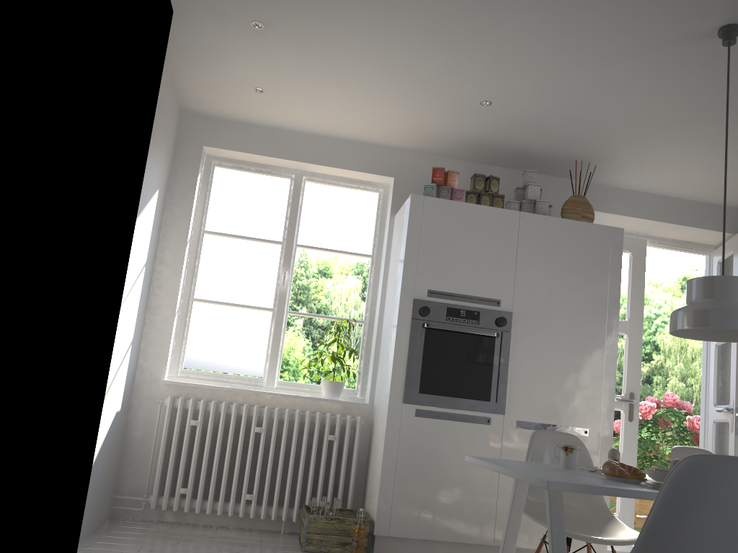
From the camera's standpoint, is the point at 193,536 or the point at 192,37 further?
the point at 193,536

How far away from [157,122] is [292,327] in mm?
9439

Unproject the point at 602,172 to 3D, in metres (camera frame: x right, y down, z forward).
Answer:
(1.60, -0.89, 4.39)

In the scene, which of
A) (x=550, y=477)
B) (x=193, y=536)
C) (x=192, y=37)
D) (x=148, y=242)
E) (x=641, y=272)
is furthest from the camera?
(x=641, y=272)

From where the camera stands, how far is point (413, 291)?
12.3 ft

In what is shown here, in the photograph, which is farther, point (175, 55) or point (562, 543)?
point (175, 55)

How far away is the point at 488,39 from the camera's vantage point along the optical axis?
3.00 m

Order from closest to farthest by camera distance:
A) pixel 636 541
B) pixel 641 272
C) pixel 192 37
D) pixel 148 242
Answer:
1. pixel 636 541
2. pixel 192 37
3. pixel 148 242
4. pixel 641 272

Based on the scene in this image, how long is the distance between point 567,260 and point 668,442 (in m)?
2.97

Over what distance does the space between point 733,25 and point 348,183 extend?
2476 millimetres

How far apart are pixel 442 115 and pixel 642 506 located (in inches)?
172

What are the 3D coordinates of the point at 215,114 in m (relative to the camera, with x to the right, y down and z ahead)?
(-1.00, -1.22, 4.17)

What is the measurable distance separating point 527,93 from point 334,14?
45.5 inches

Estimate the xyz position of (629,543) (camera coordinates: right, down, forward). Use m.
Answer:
(1.03, 0.96, 2.53)

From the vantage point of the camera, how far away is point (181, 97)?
3.98 meters

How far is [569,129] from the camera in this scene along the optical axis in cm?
381

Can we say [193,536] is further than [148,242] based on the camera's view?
No

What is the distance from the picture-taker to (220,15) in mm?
3055

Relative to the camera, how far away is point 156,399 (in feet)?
12.9

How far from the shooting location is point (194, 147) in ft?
13.7

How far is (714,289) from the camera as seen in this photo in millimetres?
2447

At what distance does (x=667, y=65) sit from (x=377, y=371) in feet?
7.78

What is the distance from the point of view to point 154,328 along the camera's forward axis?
3.98 meters
